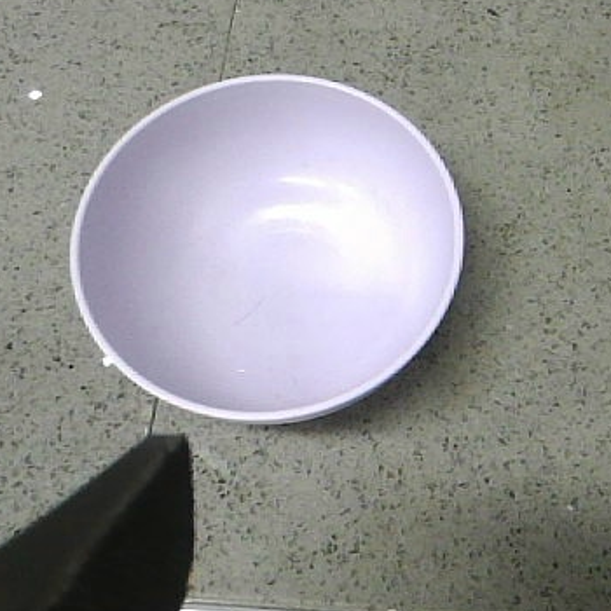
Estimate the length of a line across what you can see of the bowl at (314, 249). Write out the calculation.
Actual span ≈ 13.4 cm
Endpoints: (70, 249), (461, 249)
Span in the image = 461 − 70 = 391 px
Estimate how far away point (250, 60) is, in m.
0.402
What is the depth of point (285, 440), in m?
0.328
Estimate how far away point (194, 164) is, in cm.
33.5
